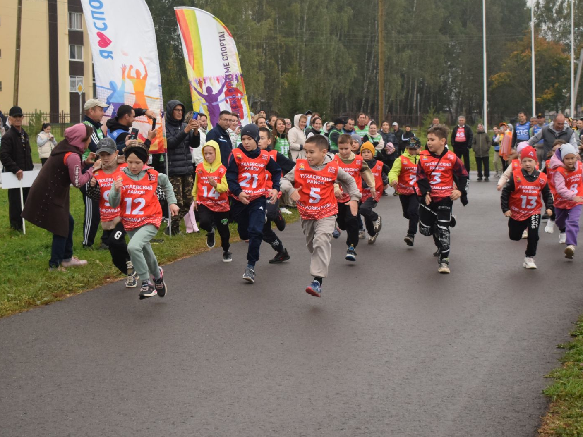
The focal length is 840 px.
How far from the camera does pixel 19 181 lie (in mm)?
12861

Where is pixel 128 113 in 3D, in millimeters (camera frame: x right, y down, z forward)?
(-2350, -1517, 11948)

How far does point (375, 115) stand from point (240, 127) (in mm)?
62434

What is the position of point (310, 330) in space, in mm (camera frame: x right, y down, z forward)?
(176, 1037, 7771)

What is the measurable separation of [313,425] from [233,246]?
27.0ft

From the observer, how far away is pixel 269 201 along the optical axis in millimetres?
10240

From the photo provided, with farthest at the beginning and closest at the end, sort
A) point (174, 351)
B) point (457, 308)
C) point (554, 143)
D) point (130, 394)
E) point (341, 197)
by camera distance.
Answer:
point (554, 143)
point (341, 197)
point (457, 308)
point (174, 351)
point (130, 394)

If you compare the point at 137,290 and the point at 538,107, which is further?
the point at 538,107

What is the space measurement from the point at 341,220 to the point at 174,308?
169 inches

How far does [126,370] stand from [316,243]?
3.39m

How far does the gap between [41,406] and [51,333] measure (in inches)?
83.5

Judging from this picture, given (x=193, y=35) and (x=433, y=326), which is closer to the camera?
(x=433, y=326)

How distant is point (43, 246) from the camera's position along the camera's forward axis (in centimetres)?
1232

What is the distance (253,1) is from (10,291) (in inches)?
2135

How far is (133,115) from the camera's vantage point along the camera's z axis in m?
12.1

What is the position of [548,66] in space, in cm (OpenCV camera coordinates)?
(2295, -1357, 7568)

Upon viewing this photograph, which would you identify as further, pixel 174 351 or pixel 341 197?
pixel 341 197

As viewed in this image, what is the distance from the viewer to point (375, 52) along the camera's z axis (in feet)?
235

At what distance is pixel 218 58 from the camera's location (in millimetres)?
15318

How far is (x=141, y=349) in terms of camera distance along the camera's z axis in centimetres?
704

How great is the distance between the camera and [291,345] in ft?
23.7

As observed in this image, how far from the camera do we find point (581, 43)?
76.4 metres

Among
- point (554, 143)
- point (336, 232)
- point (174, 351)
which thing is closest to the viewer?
point (174, 351)
